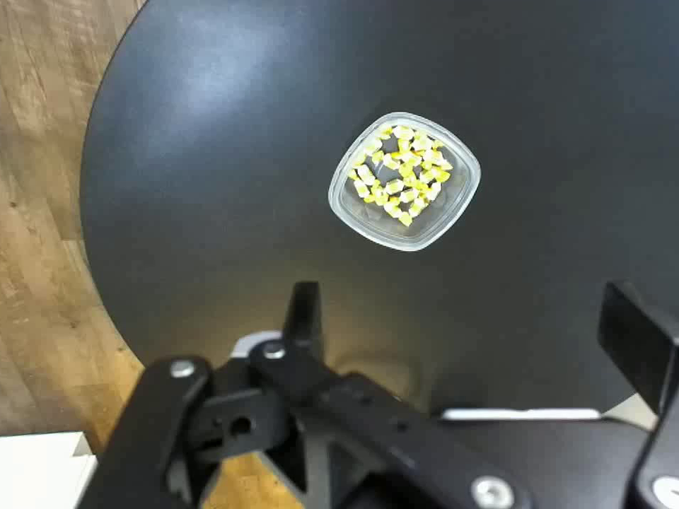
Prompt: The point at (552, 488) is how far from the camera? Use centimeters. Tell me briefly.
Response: The distance between the lens and the point at (552, 488) is 7.9 cm.

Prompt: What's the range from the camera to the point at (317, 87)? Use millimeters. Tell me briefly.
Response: The point at (317, 87) has a depth from the camera of 645 mm.

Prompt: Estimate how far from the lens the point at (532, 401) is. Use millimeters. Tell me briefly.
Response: The z-distance from the camera to the point at (532, 401) is 984 mm.

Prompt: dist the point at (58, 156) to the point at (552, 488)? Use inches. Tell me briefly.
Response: distance from the point at (58, 156) to the point at (552, 488) is roughly 66.2 in

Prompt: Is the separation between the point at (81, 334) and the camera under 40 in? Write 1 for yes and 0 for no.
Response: 0

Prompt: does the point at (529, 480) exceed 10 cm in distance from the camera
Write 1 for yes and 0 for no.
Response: 0

